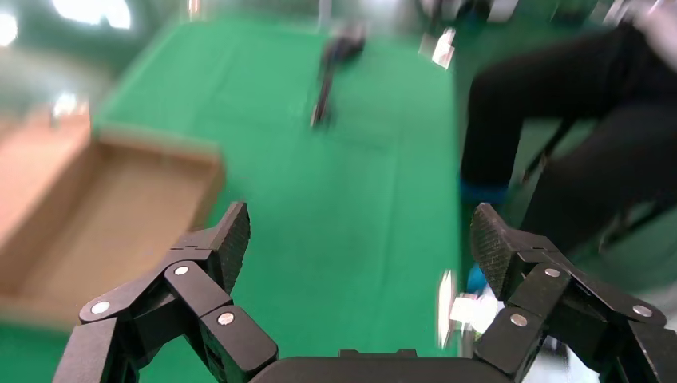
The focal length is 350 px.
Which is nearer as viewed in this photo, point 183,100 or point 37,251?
point 37,251

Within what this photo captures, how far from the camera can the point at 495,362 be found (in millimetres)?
73

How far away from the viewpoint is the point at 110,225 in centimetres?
44.1

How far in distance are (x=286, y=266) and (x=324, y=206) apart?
103 millimetres

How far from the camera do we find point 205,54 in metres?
0.640

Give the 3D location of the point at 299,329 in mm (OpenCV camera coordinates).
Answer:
(-46, 157, 404)

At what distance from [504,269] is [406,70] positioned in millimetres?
614

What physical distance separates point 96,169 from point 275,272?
0.296 m

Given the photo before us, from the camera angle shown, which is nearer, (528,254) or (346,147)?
(528,254)

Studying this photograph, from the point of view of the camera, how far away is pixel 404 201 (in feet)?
1.687

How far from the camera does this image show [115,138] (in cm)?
49.0

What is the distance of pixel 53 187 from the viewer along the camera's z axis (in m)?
0.428

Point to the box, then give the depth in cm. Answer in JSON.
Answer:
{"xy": [103, 216], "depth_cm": 44.7}

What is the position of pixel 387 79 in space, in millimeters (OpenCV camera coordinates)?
(90, -218, 650)

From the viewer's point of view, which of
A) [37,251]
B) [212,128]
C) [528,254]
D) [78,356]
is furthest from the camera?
[212,128]

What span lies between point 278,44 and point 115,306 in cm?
67.1

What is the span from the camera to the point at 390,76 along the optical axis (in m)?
0.655

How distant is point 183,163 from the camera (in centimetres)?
49.8
